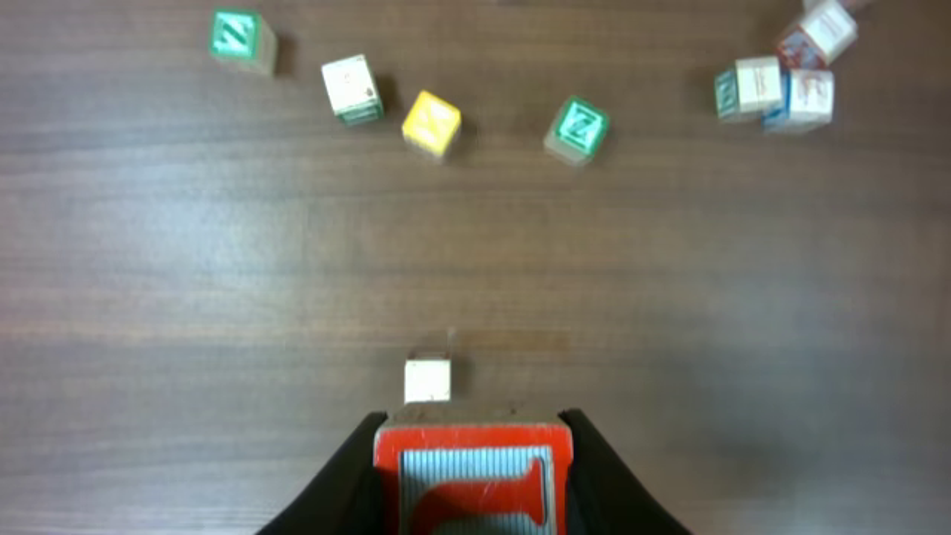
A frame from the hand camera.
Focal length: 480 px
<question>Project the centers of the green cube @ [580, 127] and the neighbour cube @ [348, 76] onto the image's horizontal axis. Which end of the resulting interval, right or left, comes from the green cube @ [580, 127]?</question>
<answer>right</answer>
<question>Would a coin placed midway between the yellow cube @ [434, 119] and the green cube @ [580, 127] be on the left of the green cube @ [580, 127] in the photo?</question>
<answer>yes</answer>
